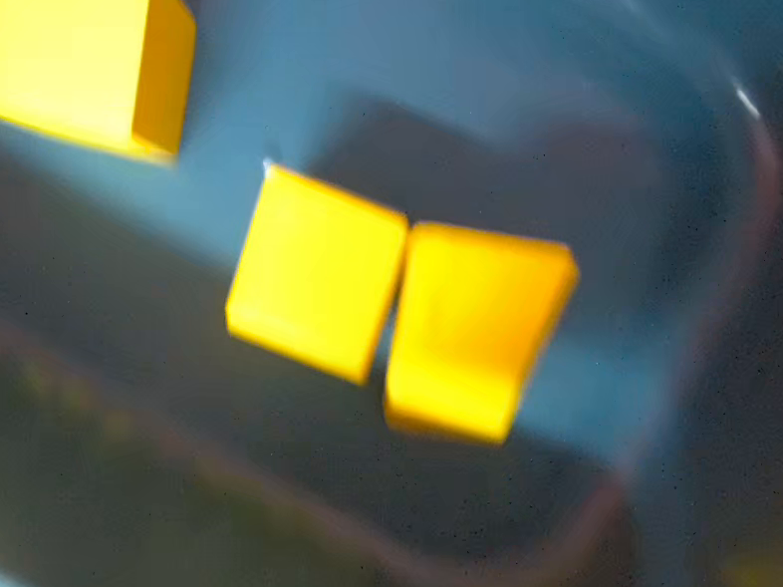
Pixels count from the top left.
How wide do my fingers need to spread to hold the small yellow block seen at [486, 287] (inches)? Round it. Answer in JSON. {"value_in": 1}
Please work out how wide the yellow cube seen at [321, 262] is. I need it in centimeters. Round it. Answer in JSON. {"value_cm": 3}
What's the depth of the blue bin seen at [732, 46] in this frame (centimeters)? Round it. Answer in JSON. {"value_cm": 15}
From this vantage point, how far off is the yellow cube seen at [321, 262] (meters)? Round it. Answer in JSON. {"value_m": 0.13}
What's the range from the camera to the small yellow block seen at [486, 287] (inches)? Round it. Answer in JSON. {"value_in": 5}
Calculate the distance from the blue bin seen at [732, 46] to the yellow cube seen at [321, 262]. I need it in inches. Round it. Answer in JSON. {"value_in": 4}
